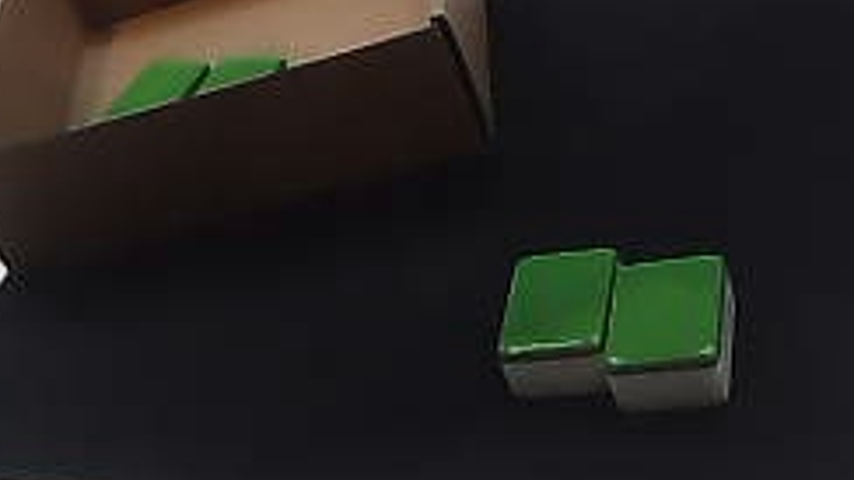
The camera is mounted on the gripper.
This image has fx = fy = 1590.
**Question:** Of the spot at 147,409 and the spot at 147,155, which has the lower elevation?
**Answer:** spot at 147,409

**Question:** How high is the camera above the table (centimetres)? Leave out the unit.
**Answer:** 34.4

